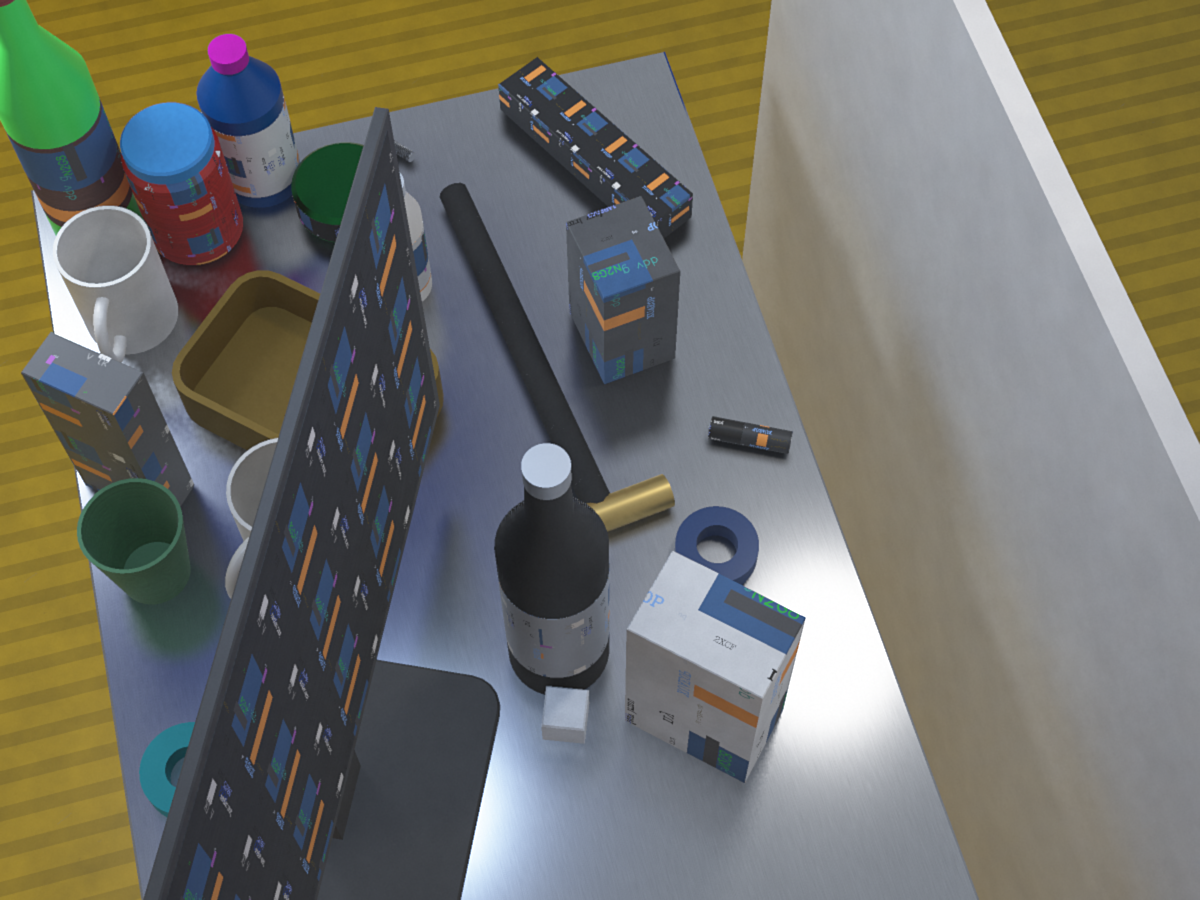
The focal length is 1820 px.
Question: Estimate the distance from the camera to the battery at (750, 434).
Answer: 1.4 meters

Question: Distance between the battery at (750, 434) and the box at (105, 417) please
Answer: 0.5 meters

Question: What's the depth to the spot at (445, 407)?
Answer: 1.5 meters

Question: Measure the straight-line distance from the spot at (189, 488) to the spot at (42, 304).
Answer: 1.2 meters

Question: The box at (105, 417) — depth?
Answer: 1.3 meters

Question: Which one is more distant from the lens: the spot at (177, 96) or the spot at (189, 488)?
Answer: The spot at (177, 96)

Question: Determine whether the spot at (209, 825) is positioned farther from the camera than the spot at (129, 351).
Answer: No

